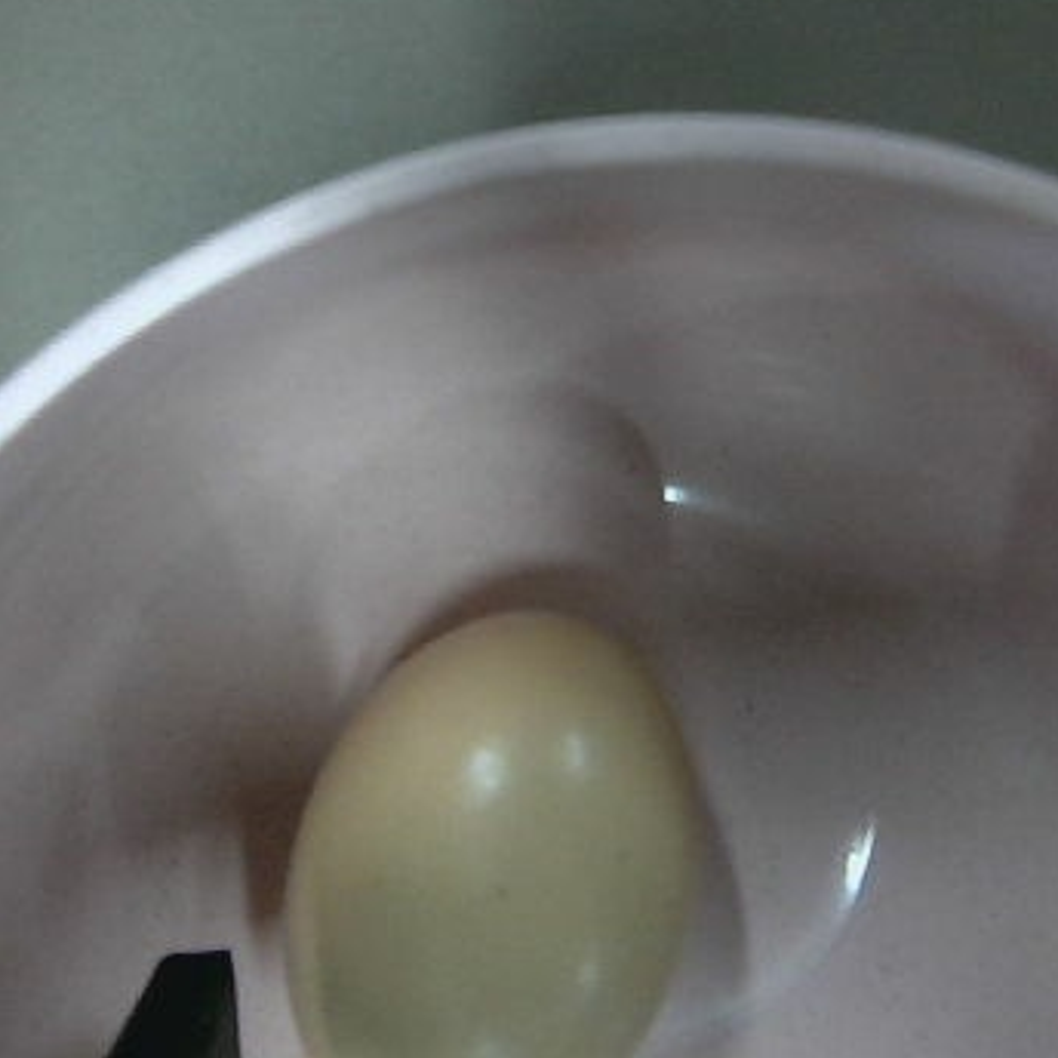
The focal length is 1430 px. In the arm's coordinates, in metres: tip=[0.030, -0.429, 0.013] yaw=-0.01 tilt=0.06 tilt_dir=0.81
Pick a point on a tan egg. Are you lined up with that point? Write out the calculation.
Tan egg: at (490, 871)
Going straight down, the gripper lands at: (654, 987)
Error right in the image ≈ -0.018 m
Error up in the image ≈ 0.018 m
Image right, in the arm's axes = (cos(yaw), sin(yaw)) = (cos(-0.01), sin(-0.01)) = (1.000, -0.010)
Image up, in the arm's axes = (-sin(yaw), cos(yaw)) = (0.010, 1.000)
Move = error right · image right + error up · image up = -0.018 · (1.000, -0.010) + 0.018 · (0.010, 1.000) = (-0.018, 0.018) m
Goal = tip + move = (0.030, -0.429) + (-0.018, 0.018) = (0.012, -0.411) m
Distance to move = √((-0.018)² + 0.018²) = 0.025 m
Lined up (within 0.02 m)? 0.025 ≥ 0.02, so no
